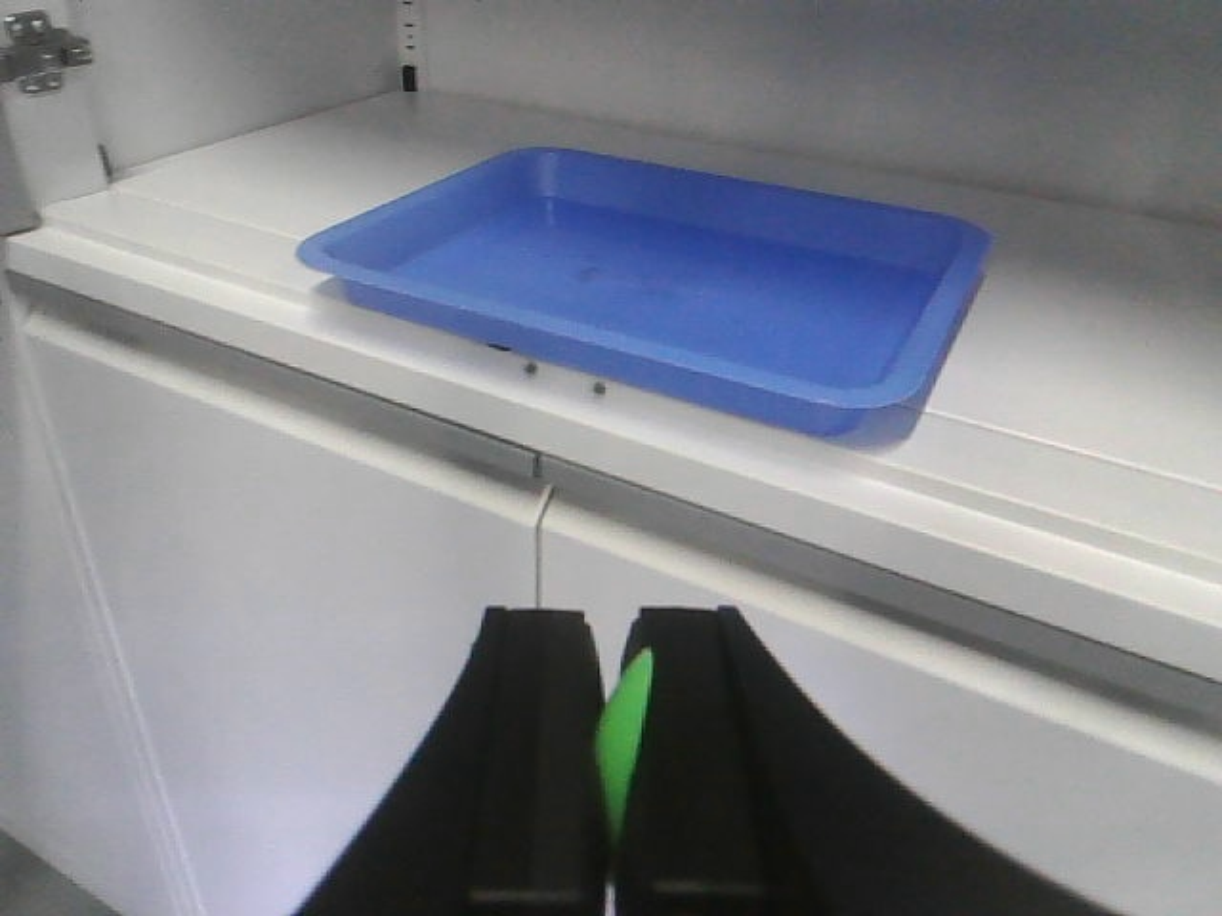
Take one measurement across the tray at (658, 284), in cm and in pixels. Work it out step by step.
Actual size: about 33.8 cm
Edges: (332, 227), (952, 337)
Size in pixels = sqrt((952 - 332)^2 + (337 - 227)^2) = 630 px
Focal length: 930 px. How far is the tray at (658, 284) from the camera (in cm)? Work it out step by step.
Depth = focal length * actual size / size in pixels = 930 * 33.8 / 630 = 49.9 cm
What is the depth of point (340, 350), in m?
0.504
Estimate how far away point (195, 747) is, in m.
0.795
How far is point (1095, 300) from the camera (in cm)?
55.2
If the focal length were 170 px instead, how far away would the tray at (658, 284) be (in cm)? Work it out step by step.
Depth = focal length * actual size / size in pixels = 170 * 33.8 / 630 = 9.1 cm
